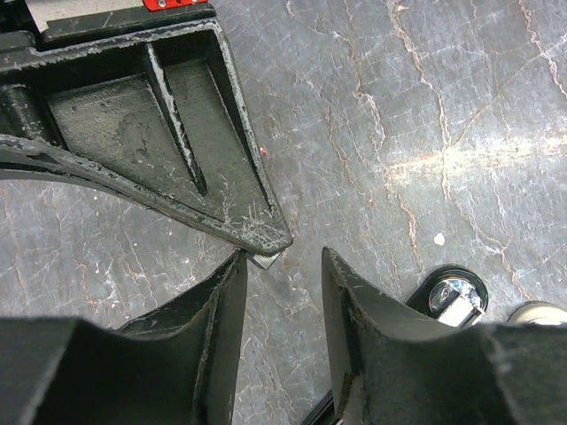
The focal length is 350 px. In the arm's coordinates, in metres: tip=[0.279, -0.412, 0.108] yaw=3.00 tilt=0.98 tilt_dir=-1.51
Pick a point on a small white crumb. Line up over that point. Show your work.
Small white crumb: pixel (439, 239)
Where the gripper would land: (283, 258)
Offset right in the picture ≈ 0.075 m
Offset up in the picture ≈ 0.009 m
Picture right, in the arm's axes = (cos(yaw), sin(yaw)) = (cos(3.00), sin(3.00)) = (-0.990, 0.141)
Picture up, in the arm's axes = (-sin(yaw), cos(yaw)) = (-0.141, -0.990)
Move = offset right × picture right + offset up × picture up = 0.075 × (-0.990, 0.141) + 0.009 × (-0.141, -0.990) = (-0.076, 0.002) m
Goal = tip + move = (0.279, -0.412) + (-0.076, 0.002) = (0.203, -0.410) m
Length of the move = √((-0.076)² + 0.002²) = 0.076 m
Lined up to begin with (within 0.02 m)? 0.076 ≥ 0.02, so no
